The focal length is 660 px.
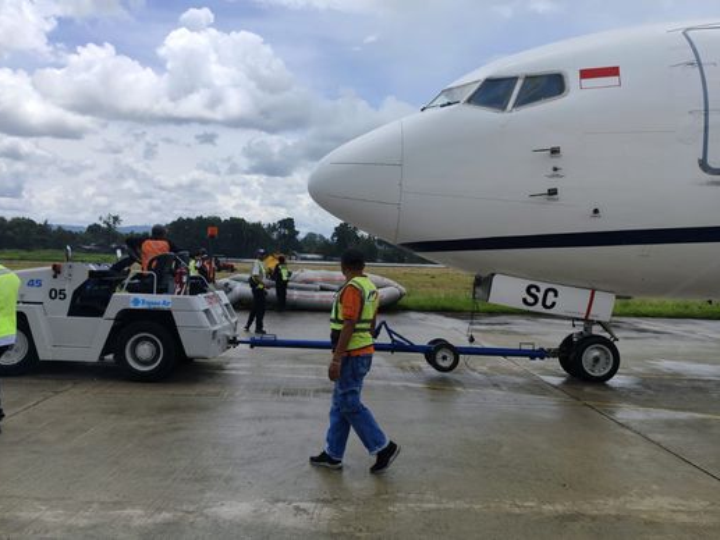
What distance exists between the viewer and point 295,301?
56.7 ft

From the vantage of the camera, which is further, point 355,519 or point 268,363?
point 268,363

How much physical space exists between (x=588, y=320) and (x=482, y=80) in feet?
10.7

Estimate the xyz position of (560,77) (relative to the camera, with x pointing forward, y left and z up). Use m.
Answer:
(7.61, -2.29, 2.21)

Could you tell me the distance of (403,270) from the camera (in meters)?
54.3

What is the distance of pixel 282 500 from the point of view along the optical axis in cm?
427

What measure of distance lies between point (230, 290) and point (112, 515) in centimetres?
1335

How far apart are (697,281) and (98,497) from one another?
6904 millimetres

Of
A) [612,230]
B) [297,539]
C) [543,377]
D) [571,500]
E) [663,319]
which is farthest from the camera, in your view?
[663,319]

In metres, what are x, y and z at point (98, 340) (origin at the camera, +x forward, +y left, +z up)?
(7.79, 3.13, -0.84)

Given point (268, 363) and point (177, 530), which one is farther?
point (268, 363)

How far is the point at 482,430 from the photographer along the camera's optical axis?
6158 mm

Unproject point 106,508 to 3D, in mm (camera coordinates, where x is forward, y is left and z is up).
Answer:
(4010, 1558, -1468)

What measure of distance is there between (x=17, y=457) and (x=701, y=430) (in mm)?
6081

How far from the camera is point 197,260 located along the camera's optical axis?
13540mm

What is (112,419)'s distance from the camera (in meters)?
6.07

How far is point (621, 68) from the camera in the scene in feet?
24.7

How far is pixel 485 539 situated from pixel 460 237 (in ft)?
14.5

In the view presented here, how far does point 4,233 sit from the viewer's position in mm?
32228

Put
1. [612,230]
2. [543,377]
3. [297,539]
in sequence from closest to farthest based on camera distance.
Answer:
[297,539] → [612,230] → [543,377]

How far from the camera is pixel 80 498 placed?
4149mm

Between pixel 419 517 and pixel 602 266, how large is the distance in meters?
4.68
